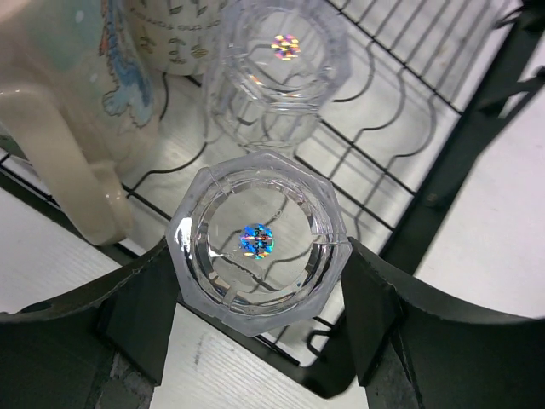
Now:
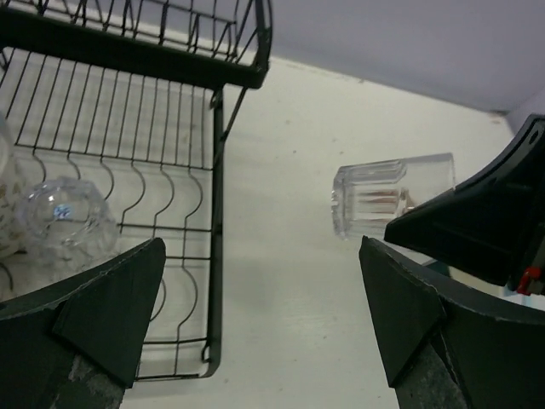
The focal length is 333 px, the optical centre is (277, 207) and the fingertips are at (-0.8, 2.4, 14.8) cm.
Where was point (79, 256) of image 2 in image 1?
[258, 129]
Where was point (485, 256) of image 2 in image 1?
out of view
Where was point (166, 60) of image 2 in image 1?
out of view
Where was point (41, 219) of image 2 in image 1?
[252, 39]
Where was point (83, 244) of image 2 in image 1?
[275, 116]
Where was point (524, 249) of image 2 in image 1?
out of view
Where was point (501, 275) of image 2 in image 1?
out of view
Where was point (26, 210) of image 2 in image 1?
[241, 14]
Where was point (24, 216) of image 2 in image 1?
[235, 20]
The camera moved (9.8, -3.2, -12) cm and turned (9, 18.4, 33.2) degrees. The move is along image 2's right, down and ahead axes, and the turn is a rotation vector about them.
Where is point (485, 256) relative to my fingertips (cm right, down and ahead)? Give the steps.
Match in image 1: out of view, so can't triangulate
Estimated depth ≈ 21.0 cm
Right of the camera ≈ 13.3 cm
Down from the camera ≈ 3.2 cm
Offset = (right, down, depth) − fingertips = (13.3, 3.2, 21.0) − (-0.8, 2.4, 14.8) = (14.1, 0.8, 6.2) cm
Between the fingers? no
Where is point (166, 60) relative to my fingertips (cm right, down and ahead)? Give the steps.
Match in image 1: out of view, so can't triangulate
Estimated depth ≈ 25.6 cm
Right of the camera ≈ -8.7 cm
Down from the camera ≈ -11.4 cm
Offset = (right, down, depth) − fingertips = (-8.7, -11.4, 25.6) − (-0.8, 2.4, 14.8) = (-7.9, -13.8, 10.8) cm
Between the fingers? no
